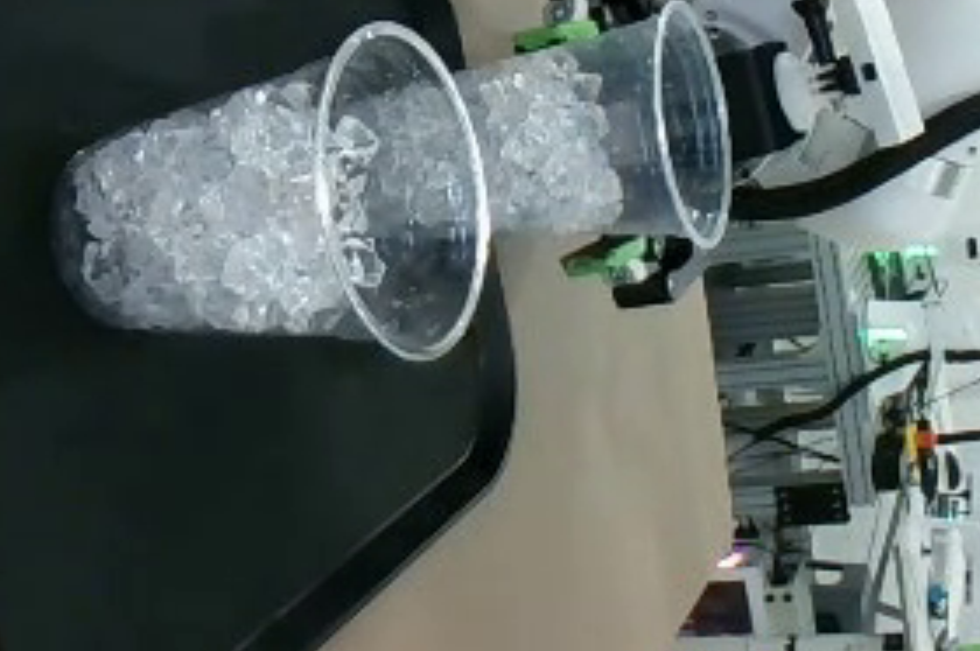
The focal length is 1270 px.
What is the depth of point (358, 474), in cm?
50.5
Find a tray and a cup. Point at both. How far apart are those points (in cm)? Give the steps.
Tray: pixel (183, 505), depth ≈ 40.3 cm
Cup: pixel (313, 201), depth ≈ 32.1 cm
Difference across the image ≈ 11.2 cm
Depth difference = 40.3 - 32.1 = 8.2 cm
Total distance = √(difference across the image² + depth difference²) = √(11.2² + 8.2²) = 13.9 cm
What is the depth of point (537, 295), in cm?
68.9
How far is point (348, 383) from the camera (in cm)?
50.4
